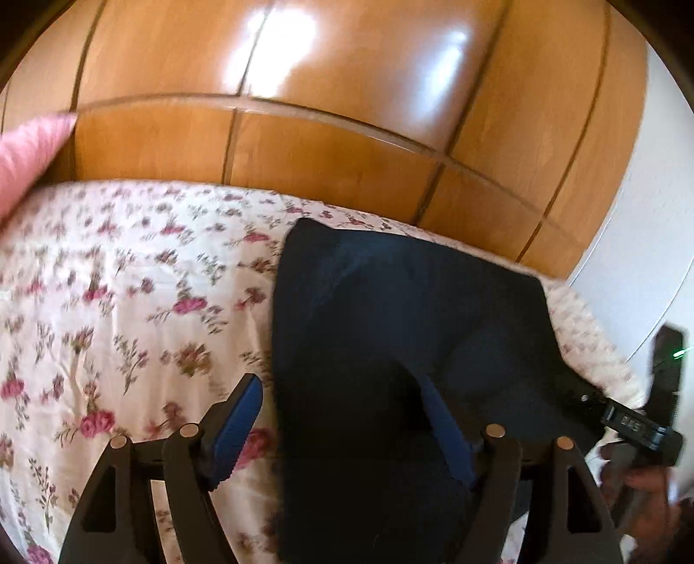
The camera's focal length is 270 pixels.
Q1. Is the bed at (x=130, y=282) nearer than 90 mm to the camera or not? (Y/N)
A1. N

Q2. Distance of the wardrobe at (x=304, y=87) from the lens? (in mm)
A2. 315 mm

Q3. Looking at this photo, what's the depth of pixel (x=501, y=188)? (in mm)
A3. 480 mm

